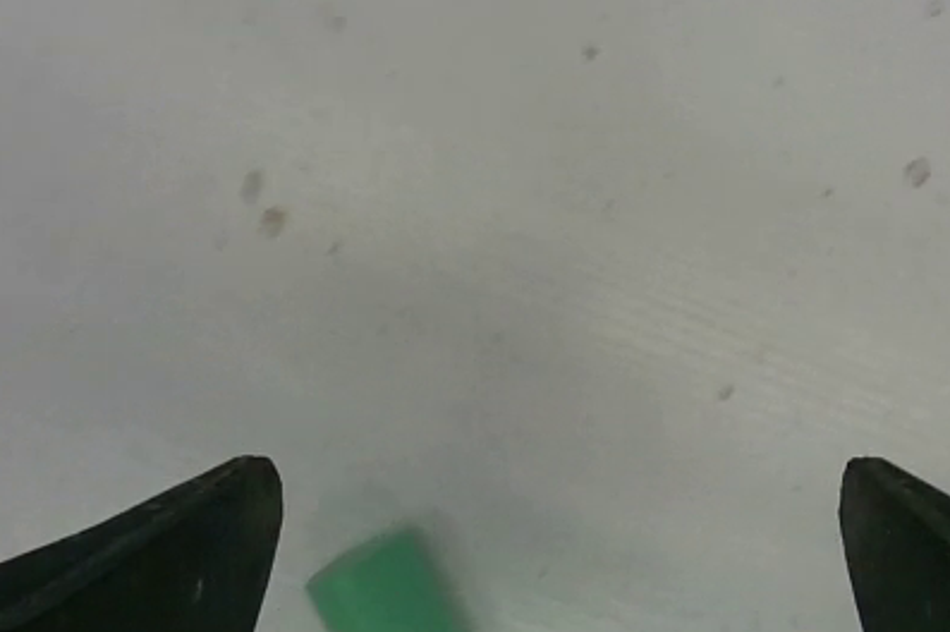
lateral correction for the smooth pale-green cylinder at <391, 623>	left
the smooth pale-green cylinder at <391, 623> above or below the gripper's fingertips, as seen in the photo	below
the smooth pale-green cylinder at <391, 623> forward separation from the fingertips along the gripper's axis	3 cm
